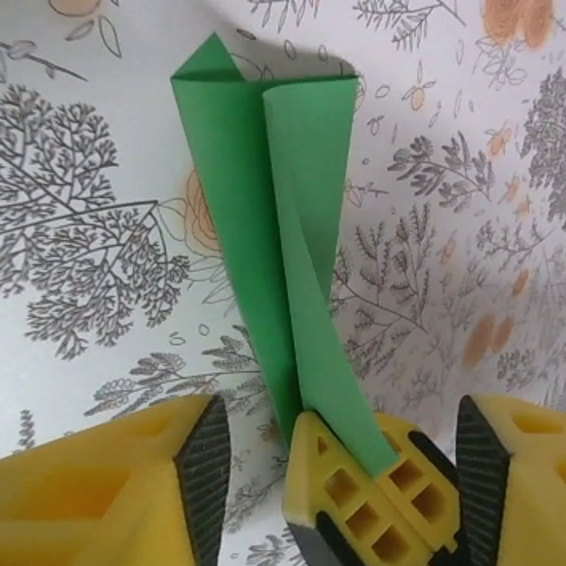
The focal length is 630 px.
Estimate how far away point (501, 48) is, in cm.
30.1
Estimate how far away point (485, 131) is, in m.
0.316
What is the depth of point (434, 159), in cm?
28.4
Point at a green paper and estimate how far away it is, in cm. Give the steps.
Position in the image: (267, 141)
Edges: (263, 82), (375, 476)
Apparent size = sqrt((375 - 263)^2 + (476 - 82)^2) = 410 px
Real size: about 13.8 cm
Depth = focal length * real size / apparent size = 630 * 13.8 / 410 = 21.2 cm
